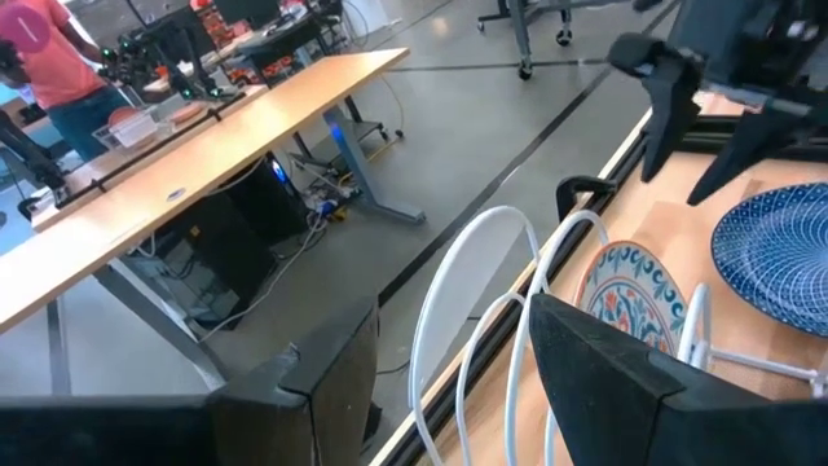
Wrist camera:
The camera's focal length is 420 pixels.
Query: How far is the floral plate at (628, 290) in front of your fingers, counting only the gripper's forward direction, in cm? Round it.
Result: 17
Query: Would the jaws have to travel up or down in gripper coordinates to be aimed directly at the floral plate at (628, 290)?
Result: down
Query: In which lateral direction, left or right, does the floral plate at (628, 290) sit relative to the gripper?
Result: right
